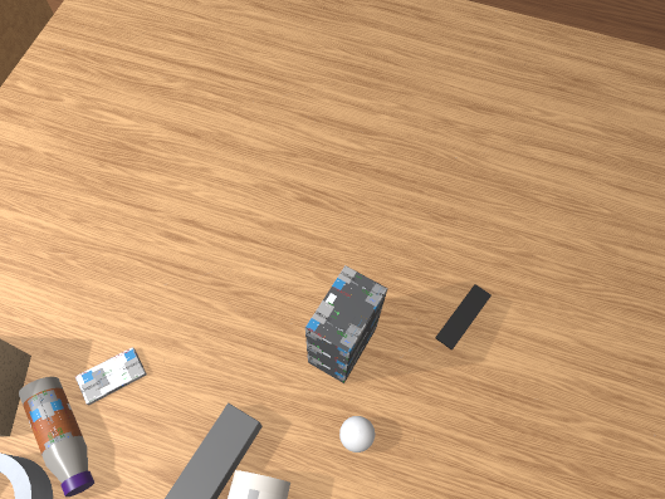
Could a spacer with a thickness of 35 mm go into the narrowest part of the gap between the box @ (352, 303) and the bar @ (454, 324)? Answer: yes
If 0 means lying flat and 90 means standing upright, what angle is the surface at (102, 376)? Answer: about 0°
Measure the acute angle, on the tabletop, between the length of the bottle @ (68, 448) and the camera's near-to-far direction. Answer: about 33°
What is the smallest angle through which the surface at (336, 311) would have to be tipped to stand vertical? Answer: about 90°
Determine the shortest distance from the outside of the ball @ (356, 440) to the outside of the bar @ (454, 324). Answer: about 137 mm
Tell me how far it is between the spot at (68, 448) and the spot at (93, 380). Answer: about 85 mm
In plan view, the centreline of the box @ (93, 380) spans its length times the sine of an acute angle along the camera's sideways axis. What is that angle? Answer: about 58°
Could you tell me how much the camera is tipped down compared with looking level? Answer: about 63°
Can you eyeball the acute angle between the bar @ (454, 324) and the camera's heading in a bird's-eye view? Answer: about 36°
